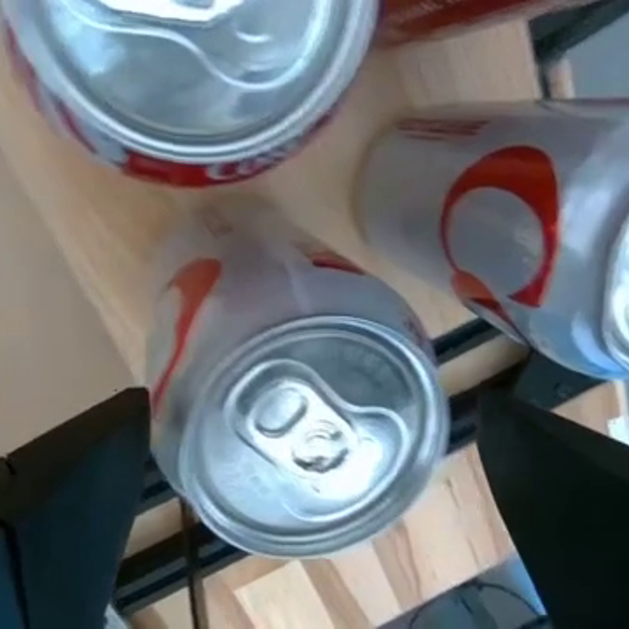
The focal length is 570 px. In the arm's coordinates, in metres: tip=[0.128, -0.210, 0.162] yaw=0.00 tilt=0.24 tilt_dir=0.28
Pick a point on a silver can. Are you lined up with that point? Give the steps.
Silver can: at (299, 420)
Spot straight below the gripper: (314, 408)
Gap right in the picture ~ -0.003 m
Gap up in the picture ~ -0.003 m
Picture right, in the arm's axes = (cos(yaw), sin(yaw)) = (cos(0.00), sin(0.00)) = (1.000, 0.000)
Picture up, in the arm's axes = (-sin(yaw), cos(yaw)) = (0.000, 1.000)
Move = gap right * picture right + gap up * picture up = -0.003 * (1.000, 0.000) + (-0.003) * (0.000, 1.000) = (-0.003, -0.003) m
Target = tip + move = (0.128, -0.210) + (-0.003, -0.003) = (0.125, -0.213) m
Distance to move = sqrt((-0.003)**2 + (-0.003)**2) = 0.004 m
Lined up (within 0.02 m)? 0.004 < 0.02, so yes
